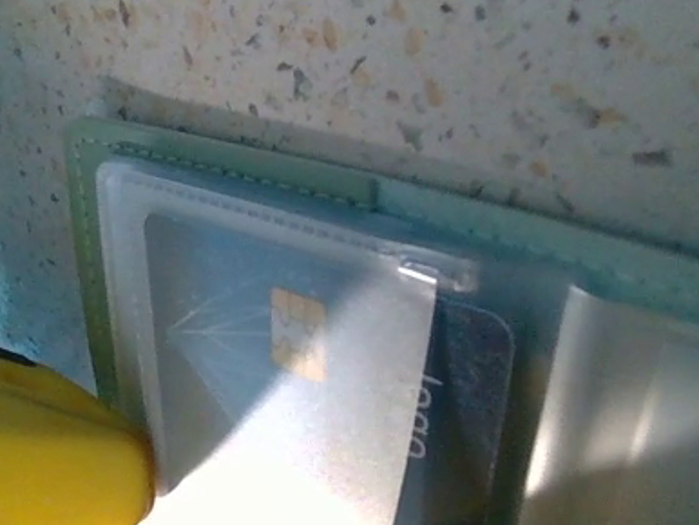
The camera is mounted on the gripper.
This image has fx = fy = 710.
Would you say the gold chip at (281, 359) lies more than 19 cm from where the camera is? Write 1 for yes and 0 for no.

0

distance from camera to the darker card at (466, 415)?

Approximately 7.4 cm.

I'd like the distance from the camera to point (660, 205).

Approximately 6.7 cm.

In the actual world, the darker card at (466, 415) is how far from the gold chip at (281, 359)?

Approximately 2.6 cm.

